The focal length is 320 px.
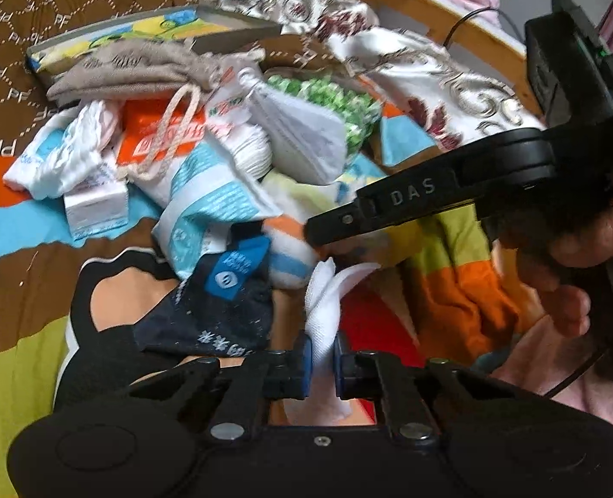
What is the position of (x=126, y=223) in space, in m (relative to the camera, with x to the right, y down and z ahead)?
(-0.140, -0.021, 0.223)

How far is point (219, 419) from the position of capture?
0.062m

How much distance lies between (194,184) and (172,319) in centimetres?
7.9

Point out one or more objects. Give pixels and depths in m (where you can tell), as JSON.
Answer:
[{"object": "patchwork bedspread", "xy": [21, 222]}, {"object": "soft white woven cloth", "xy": [324, 308], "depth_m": 0.141}]

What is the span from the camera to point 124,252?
19.8 centimetres

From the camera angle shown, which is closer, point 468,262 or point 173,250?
point 173,250

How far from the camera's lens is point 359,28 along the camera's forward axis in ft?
1.435

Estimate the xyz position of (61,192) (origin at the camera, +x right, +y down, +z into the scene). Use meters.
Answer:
(-0.178, -0.043, 0.182)

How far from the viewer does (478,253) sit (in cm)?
27.2

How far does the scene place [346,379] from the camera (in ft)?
0.321

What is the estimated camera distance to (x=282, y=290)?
0.674 ft

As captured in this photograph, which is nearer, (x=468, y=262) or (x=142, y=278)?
(x=142, y=278)

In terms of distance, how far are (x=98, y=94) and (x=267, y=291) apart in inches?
7.82

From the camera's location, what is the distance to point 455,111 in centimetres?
38.9

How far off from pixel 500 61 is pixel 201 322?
0.589m

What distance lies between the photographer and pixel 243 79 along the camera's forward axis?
0.771ft

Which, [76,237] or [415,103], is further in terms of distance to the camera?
[415,103]

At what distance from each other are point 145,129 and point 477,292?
0.304 metres
